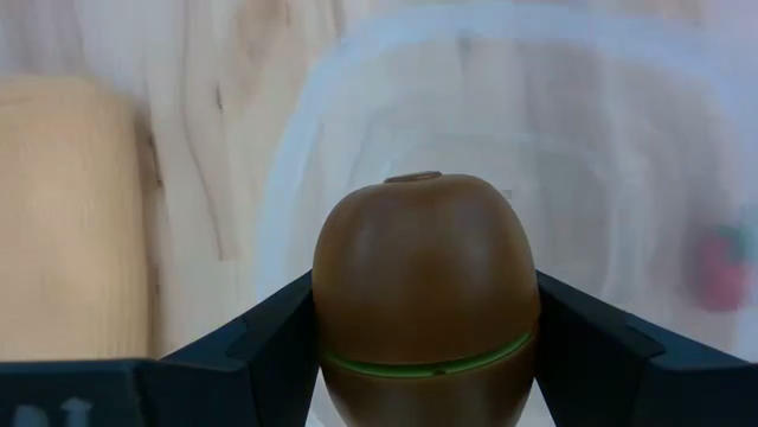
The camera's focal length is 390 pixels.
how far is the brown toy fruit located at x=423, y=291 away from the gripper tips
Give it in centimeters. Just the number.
4.0
